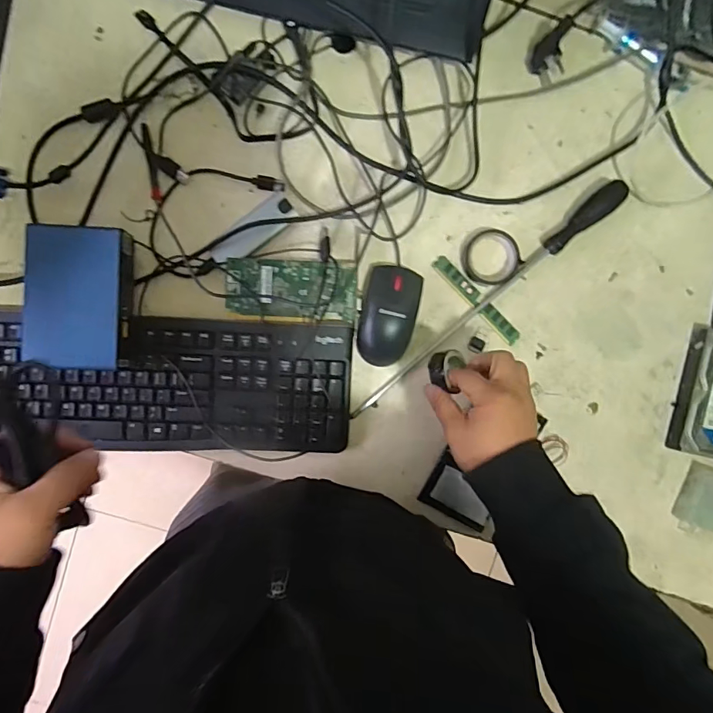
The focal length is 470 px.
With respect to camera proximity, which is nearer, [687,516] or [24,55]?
[24,55]

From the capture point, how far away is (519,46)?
53.3 centimetres

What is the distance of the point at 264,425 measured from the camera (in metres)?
0.515

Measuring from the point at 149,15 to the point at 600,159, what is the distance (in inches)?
20.11

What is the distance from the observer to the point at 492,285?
0.538 m

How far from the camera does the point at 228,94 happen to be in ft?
1.647

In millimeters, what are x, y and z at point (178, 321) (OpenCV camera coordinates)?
(-197, -37, 506)

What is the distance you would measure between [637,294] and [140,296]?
22.09 inches

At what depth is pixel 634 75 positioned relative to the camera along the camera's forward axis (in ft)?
1.762

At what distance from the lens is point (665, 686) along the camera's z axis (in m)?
0.293

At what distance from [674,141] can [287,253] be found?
1.451 feet

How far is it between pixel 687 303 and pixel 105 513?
1.352 m

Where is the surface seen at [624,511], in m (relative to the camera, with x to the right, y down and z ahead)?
(0.317, 0.185, 0.560)

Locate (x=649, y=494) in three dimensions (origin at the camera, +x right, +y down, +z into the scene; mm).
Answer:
(348, 166, 565)

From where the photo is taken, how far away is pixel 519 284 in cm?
54.2

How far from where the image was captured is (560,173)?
539 millimetres

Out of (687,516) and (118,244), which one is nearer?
(118,244)

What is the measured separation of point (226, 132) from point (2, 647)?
0.493 m

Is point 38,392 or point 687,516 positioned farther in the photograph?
point 687,516

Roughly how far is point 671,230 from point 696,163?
3.03 inches

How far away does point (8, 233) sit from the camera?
0.508m
